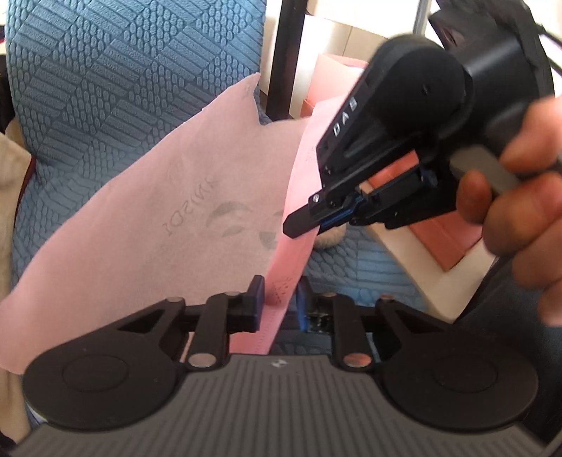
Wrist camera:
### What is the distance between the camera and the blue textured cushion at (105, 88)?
252 millimetres

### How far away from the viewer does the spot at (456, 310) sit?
243 millimetres

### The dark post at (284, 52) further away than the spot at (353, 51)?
Nope

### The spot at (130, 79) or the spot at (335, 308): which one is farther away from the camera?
The spot at (130, 79)

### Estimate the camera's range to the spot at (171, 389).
47 millimetres

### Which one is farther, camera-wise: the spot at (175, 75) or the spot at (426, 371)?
The spot at (175, 75)

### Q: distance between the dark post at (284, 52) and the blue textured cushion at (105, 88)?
262 millimetres

